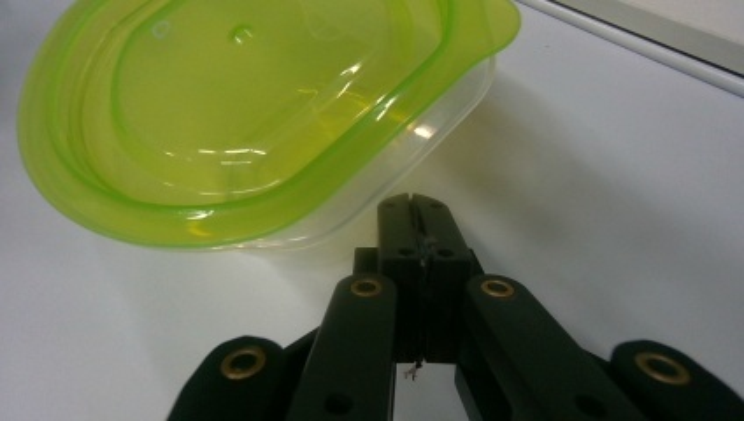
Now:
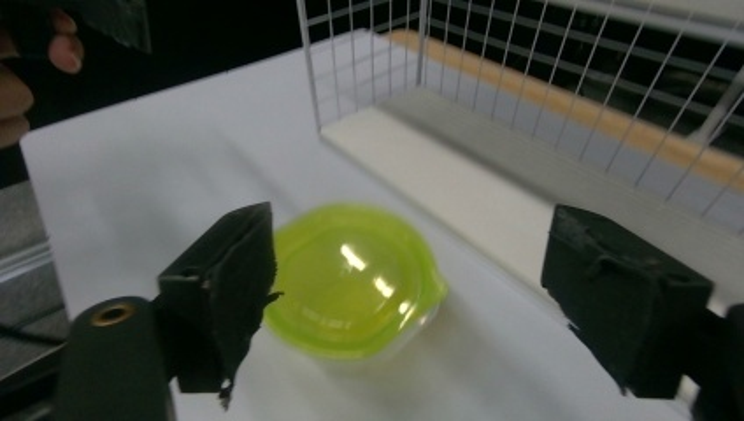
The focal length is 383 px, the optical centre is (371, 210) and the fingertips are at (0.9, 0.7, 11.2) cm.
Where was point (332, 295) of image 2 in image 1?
[226, 96]
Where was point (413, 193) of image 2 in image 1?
out of view
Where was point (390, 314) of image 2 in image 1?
[348, 114]
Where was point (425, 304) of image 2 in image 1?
[437, 81]
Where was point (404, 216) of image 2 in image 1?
out of view
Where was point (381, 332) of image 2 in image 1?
[325, 158]
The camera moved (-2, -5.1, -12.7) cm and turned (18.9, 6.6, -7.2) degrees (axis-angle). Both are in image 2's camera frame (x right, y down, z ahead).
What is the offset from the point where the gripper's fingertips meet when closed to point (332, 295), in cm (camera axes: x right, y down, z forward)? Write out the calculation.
Match in image 1: (226, 96)
Lens distortion: small
Without the rotation = (226, 96) rotated by (-18.9, -6.6, 7.2) degrees = (190, 203)
Parallax in x = 190 - 332 = -142 px
Pixels from centre = 190 - 371 = -181 px
Depth = (focal length × move right - pixels from centre × move ahead) / parallax = (383 × (-2) - (-181) × (-12.7)) / (-142) = (-766 - 2298.7) / (-142) = -3064.7 / (-142) = 21.6 cm
Right of the camera = (x - centre x) × depth / focal length = (332 - 371) × 21.6 / 383 = -2.2 cm
Down from the camera = (y - centre y) × depth / focal length = (295 - 210) × 21.6 / 383 = 4.8 cm
From the fingertips = (right, down, depth) - fingertips = (-2.2, 4.8, 21.6) - (0.9, 0.7, 11.2) = (-3.1, 4.1, 10.4) cm
Is that point where the fingertips would close? no
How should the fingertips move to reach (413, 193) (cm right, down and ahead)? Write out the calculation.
Match in image 1: out of view, so can't triangulate
Depth ≈ 33.8 cm
Right of the camera = (x - centre x) × depth / focal length = (413 - 371) × 33.8 / 383 = 3.7 cm
Down from the camera = (y - centre y) × depth / focal length = (193 - 210) × 33.8 / 383 = -1.5 cm
From the fingertips = (right, down, depth) - fingertips = (3.7, -1.5, 33.8) - (0.9, 0.7, 11.2) = (2.8, -2.2, 22.6) cm
Is that point where the fingertips would close? no
